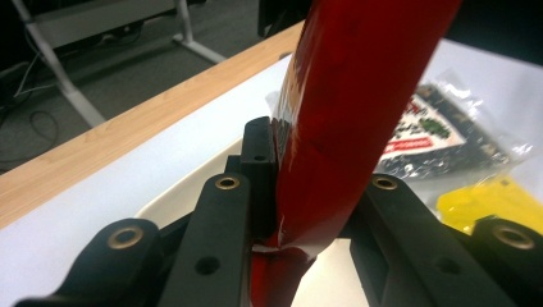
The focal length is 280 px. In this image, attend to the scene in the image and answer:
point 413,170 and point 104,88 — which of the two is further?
point 104,88

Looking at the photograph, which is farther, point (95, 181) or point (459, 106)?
point (459, 106)

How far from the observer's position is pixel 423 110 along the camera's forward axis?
34.0cm

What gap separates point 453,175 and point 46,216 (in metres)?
0.409

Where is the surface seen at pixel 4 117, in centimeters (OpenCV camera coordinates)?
(-126.7, -17.5, 131.0)

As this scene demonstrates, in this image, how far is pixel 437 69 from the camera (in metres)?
0.467

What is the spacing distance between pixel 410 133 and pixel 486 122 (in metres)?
0.152

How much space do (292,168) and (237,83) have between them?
399 millimetres

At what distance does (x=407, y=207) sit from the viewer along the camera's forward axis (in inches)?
2.73

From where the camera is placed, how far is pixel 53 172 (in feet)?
1.054

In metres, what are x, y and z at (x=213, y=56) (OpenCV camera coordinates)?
(-0.364, -0.605, 1.731)

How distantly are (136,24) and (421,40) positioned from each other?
7.246ft

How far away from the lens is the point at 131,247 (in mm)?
58

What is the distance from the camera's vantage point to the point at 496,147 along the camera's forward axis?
31.6 centimetres

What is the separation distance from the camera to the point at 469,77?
0.453 metres

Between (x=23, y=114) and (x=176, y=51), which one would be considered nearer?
(x=23, y=114)

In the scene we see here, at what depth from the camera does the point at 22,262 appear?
0.235 m

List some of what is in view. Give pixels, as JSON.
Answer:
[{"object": "glossy red film", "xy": [357, 109]}]
